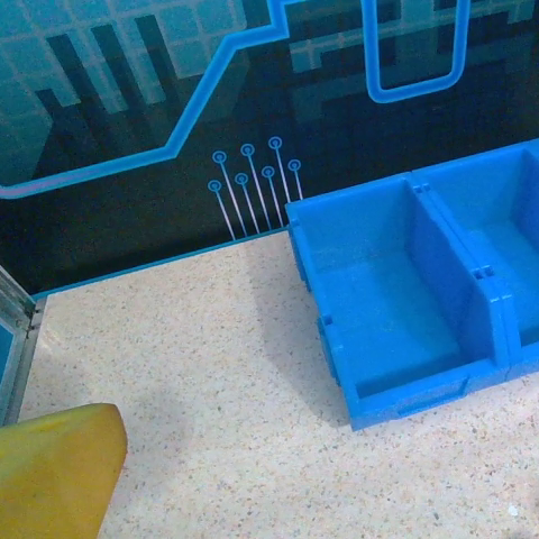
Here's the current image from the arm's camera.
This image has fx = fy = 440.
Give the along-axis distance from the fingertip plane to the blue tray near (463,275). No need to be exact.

12 inches.

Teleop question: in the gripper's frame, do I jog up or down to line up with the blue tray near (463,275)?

Down.

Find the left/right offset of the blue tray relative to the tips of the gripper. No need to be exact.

Right 5 inches.

